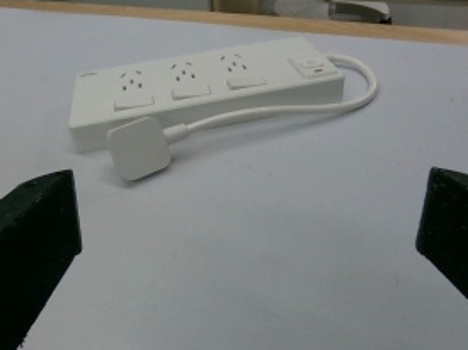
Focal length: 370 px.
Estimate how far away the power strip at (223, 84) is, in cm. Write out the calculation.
Actual size ≈ 20.8 cm
Endpoints: (70, 115), (331, 63)
Apparent size = sqrt((331 - 70)^2 + (115 - 63)^2) = 266 px
Depth = focal length * actual size / apparent size = 370 * 20.8 / 266 = 28.9 cm
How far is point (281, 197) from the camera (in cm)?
22.7
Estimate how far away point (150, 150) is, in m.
0.24
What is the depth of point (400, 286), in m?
0.18
